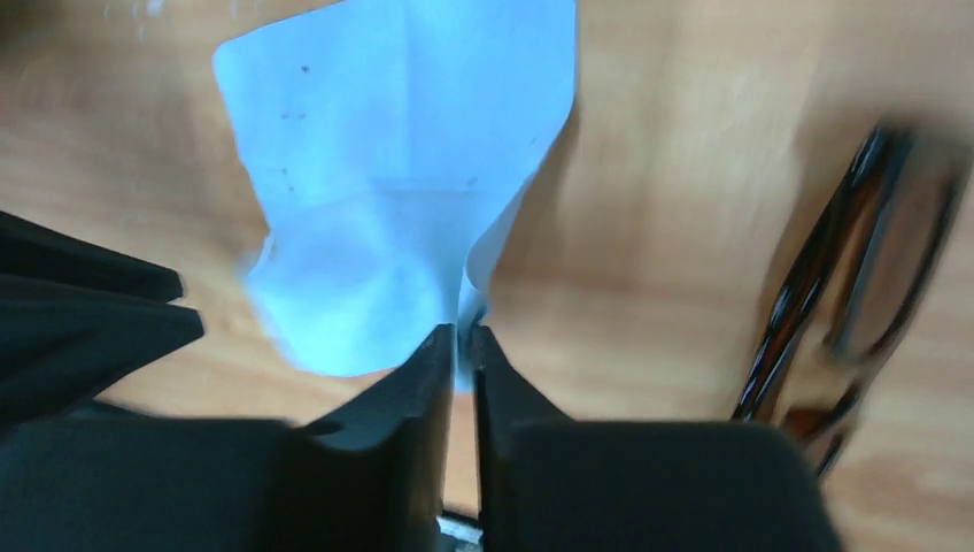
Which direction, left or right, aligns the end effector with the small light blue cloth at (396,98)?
left
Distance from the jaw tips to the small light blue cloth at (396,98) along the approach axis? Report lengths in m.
roughly 0.074 metres
